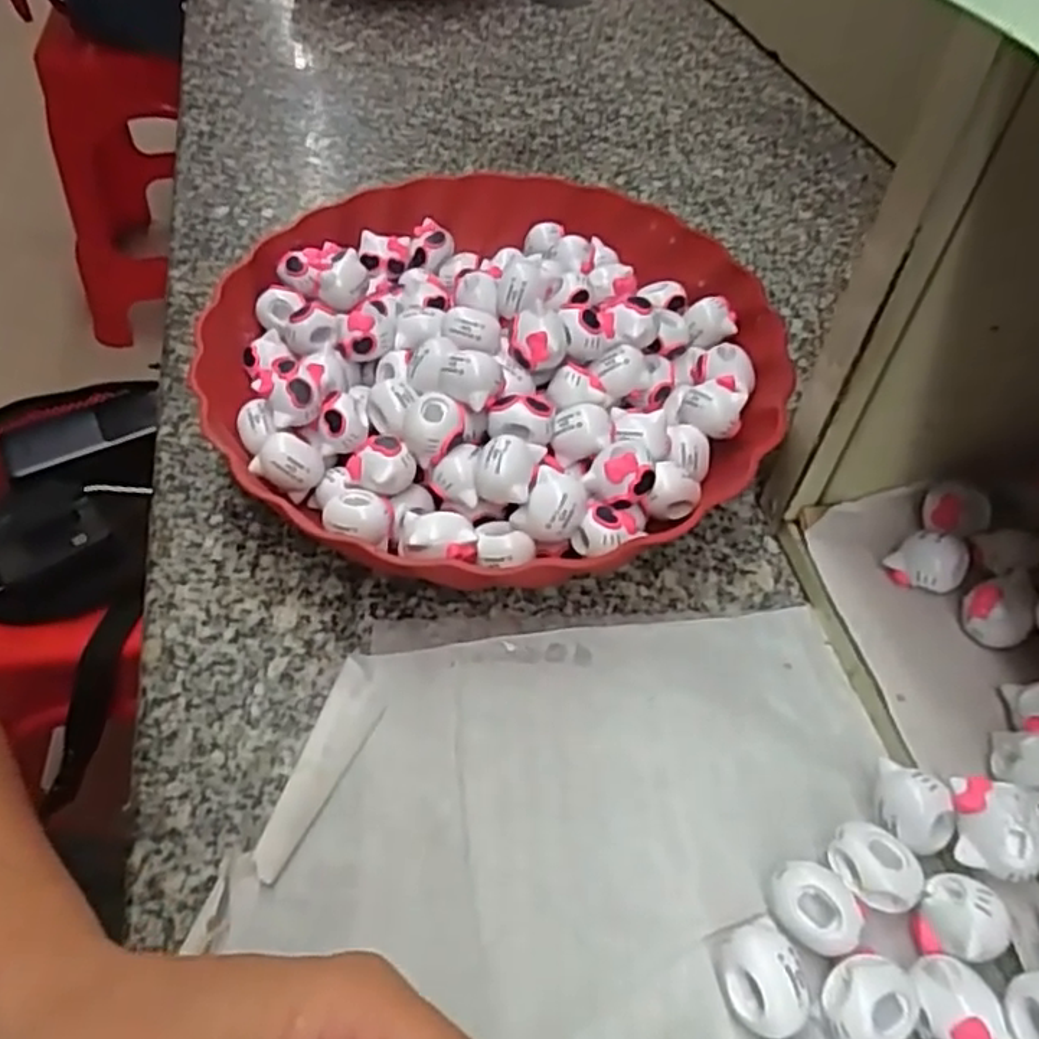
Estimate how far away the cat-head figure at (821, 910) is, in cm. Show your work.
Opposite edges: (780, 867), (854, 951)
Actual size ≈ 3.1 cm
Apparent size = sqrt((854 - 780)^2 + (951 - 867)^2) = 112 px
Focal length ≈ 840 px
Depth = focal length * actual size / apparent size = 840 * 3.1 / 112 = 23.2 cm
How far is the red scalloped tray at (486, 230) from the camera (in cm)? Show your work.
Opposite edges: (190, 381), (793, 381)
Actual size ≈ 26.7 cm
Apparent size = 793 - 190 = 603 px
Depth = focal length * actual size / apparent size = 840 * 26.7 / 603 = 37.2 cm
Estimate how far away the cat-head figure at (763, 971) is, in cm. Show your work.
Opposite edges: (744, 924), (783, 1038)
Actual size ≈ 3.3 cm
Apparent size = sqrt((783 - 744)^2 + (1038 - 924)^2) = 120 px
Depth = focal length * actual size / apparent size = 840 * 3.3 / 120 = 23.1 cm
